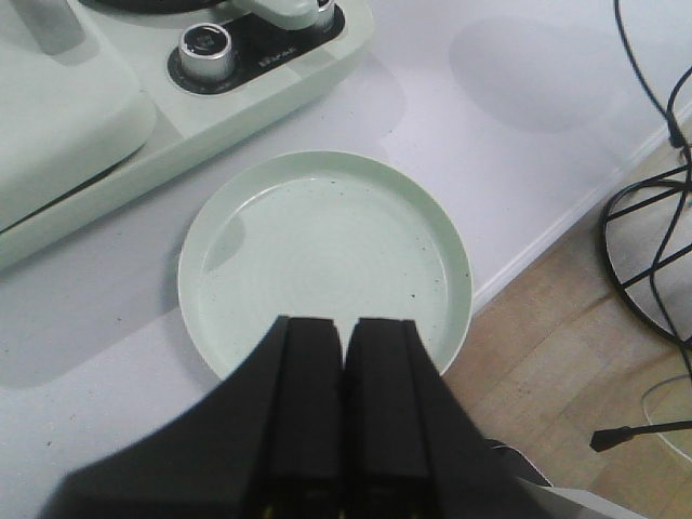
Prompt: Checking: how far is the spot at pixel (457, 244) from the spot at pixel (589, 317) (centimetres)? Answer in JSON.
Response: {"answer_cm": 109.6}

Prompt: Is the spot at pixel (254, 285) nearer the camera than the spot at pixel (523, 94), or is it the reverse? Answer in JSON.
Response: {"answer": "spot at pixel (254, 285)"}

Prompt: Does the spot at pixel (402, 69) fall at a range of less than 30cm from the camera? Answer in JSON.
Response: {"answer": false}

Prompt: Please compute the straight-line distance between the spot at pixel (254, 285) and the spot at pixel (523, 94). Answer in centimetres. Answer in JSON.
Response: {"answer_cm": 29.0}

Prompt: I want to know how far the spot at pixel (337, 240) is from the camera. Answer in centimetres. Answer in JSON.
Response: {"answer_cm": 36.5}

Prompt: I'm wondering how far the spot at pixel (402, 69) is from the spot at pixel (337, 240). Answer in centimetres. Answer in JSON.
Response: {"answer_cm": 18.0}

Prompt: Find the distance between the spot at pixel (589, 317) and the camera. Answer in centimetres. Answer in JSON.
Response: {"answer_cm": 130.4}

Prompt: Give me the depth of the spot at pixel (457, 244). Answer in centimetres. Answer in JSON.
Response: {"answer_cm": 35.8}

